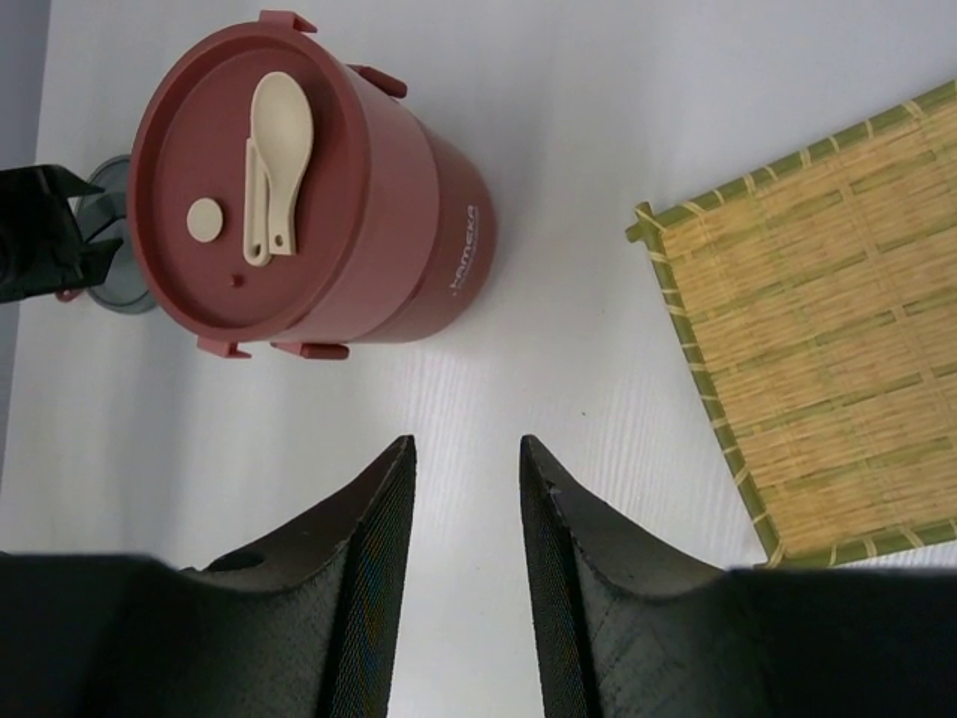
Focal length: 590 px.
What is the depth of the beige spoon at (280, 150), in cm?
24.6
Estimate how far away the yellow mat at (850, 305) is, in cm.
29.9
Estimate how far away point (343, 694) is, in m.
0.068
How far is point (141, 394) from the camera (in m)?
0.539
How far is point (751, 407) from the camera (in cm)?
32.5
